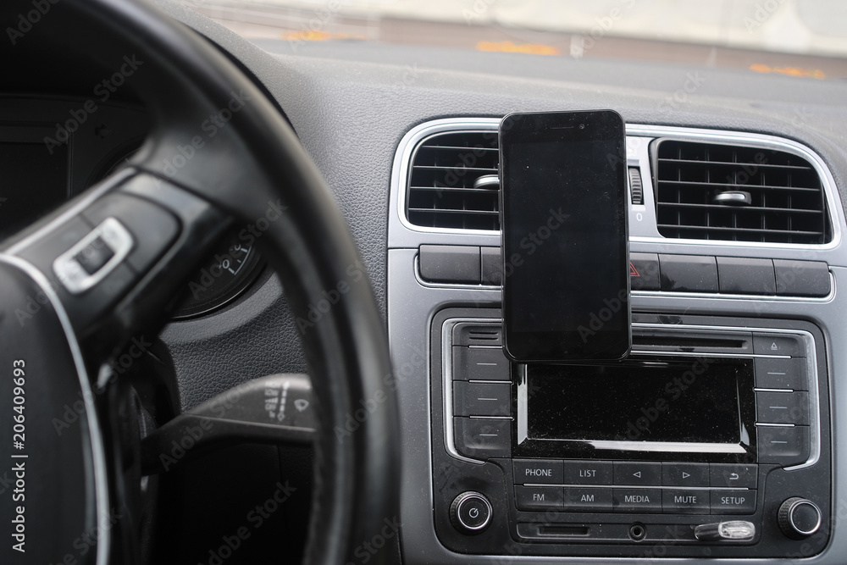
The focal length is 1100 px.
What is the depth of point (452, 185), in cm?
63.0
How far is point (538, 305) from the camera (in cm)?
58.7
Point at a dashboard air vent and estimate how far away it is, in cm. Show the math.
Pixel: (737, 194)
Opposite edges: (656, 180), (825, 209)
Size in pixels = sqrt((825 - 656)**2 + (209 - 180)**2) = 171 px
Actual size ~ 10.1 cm
Depth = focal length * actual size / size in pixels = 1100 * 10.1 / 171 = 65.0 cm
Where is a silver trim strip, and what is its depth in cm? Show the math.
Pixel: (655, 294)
Opposite edges: (417, 280), (834, 297)
Size in pixels = sqrt((834 - 417)**2 + (297 - 280)**2) = 417 px
Actual size ~ 23.6 cm
Depth = focal length * actual size / size in pixels = 1100 * 23.6 / 417 = 62.3 cm
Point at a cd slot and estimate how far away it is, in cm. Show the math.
Pixel: (691, 341)
Opposite edges: (633, 339), (752, 344)
Size in pixels = sqrt((752 - 633)**2 + (344 - 339)**2) = 119 px
Actual size ~ 6.8 cm
Depth = focal length * actual size / size in pixels = 1100 * 6.8 / 119 = 62.9 cm
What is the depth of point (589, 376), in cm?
61.2
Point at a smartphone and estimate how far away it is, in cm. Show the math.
Pixel: (564, 235)
Opposite edges: (561, 112), (567, 361)
Size in pixels = sqrt((567 - 561)**2 + (361 - 112)**2) = 249 px
Actual size ~ 13.4 cm
Depth = focal length * actual size / size in pixels = 1100 * 13.4 / 249 = 59.2 cm
